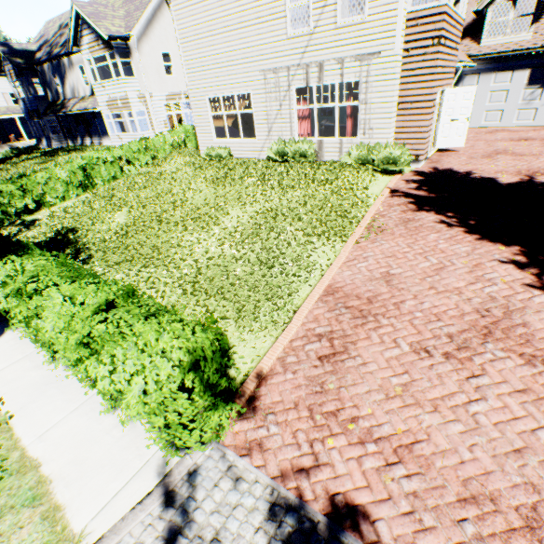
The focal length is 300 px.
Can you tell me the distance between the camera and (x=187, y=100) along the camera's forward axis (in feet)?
81.1

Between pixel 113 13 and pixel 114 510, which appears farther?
pixel 113 13

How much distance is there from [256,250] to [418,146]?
303 inches

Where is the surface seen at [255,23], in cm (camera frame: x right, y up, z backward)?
(-62, 976, -1184)

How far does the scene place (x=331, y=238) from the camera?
8.11 meters

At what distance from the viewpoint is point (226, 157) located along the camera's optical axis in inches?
598

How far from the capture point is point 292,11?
1111 centimetres

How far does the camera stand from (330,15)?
10285mm

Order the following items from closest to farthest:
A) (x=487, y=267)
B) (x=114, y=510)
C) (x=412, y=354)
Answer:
(x=114, y=510) → (x=412, y=354) → (x=487, y=267)

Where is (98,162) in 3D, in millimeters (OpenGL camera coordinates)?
(-8809, 5559, -15431)

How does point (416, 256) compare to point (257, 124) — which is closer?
point (416, 256)

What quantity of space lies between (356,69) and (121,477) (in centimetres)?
1288

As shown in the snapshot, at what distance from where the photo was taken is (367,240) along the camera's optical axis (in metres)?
7.69

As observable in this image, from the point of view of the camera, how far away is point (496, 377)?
425 cm

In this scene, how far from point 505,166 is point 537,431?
10.3m

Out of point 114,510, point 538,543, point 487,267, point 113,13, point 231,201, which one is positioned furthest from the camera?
point 113,13

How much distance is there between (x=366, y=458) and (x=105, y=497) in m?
3.23

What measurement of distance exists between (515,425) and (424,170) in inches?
389

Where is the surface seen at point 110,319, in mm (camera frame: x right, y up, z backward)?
(-2110, -630, -3949)

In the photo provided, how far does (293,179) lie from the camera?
11.2 meters

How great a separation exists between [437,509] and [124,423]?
3.98 m

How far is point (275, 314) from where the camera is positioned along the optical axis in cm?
621

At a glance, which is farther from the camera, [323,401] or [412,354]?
[412,354]
